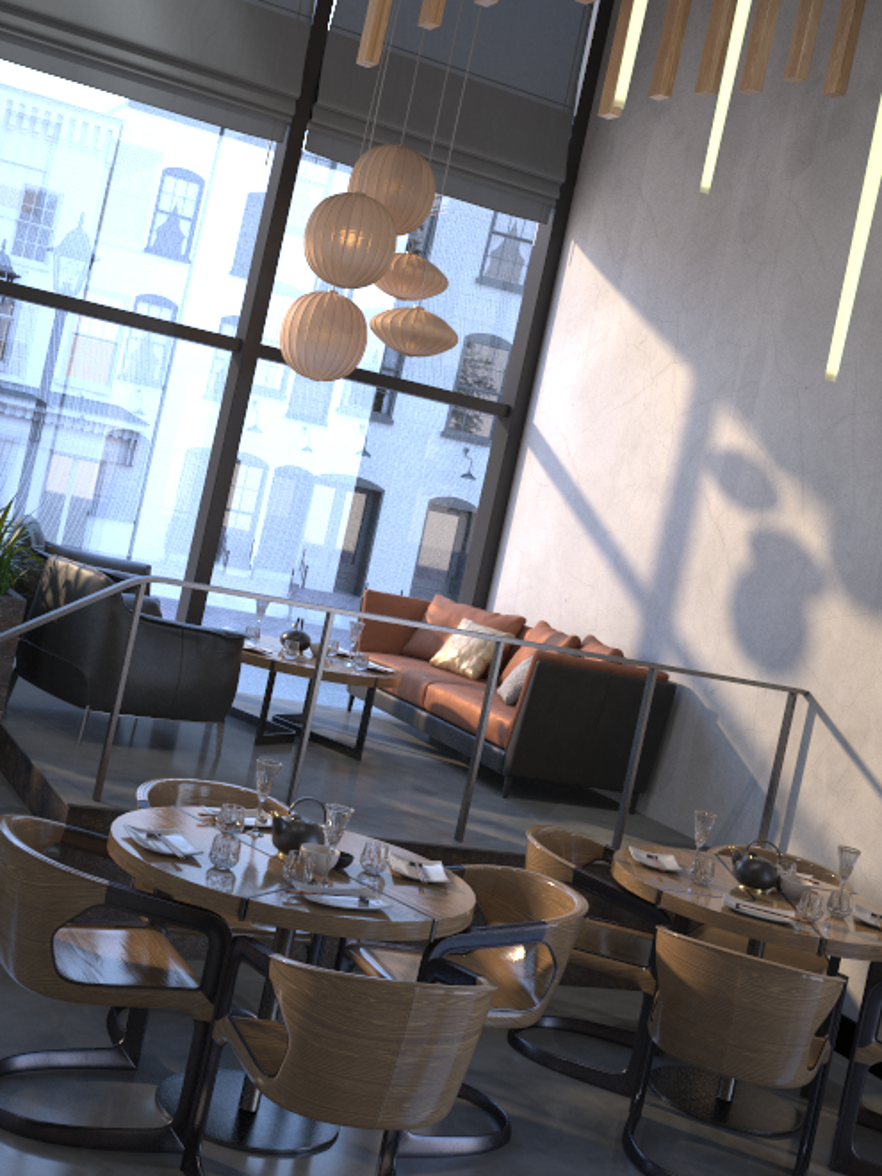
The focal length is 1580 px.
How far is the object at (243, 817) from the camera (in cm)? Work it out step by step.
Edge pixels: (193, 814), (273, 817)
True size ≈ 25.2 cm
Size in the image = √((273 - 193)² + (817 - 814)²) = 80 px
Depth = focal length × true size / size in the image = 1580 × 25.2 / 80 = 497.7 cm
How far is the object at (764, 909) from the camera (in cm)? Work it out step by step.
Edge pixels: (722, 903), (798, 919)
True size ≈ 25.7 cm
Size in the image = √((798 - 722)² + (919 - 903)²) = 78 px
Depth = focal length × true size / size in the image = 1580 × 25.7 / 78 = 520.6 cm
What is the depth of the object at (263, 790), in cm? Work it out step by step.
Edge pixels: (267, 758), (253, 839)
True size ≈ 25.5 cm
Size in the image = √((267 - 253)² + (839 - 758)²) = 82 px
Depth = focal length × true size / size in the image = 1580 × 25.5 / 82 = 491.3 cm
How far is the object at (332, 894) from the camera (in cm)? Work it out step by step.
Edge pixels: (287, 891), (392, 900)
True size ≈ 28.6 cm
Size in the image = √((392 - 287)² + (900 - 891)²) = 105 px
Depth = focal length × true size / size in the image = 1580 × 28.6 / 105 = 430.4 cm
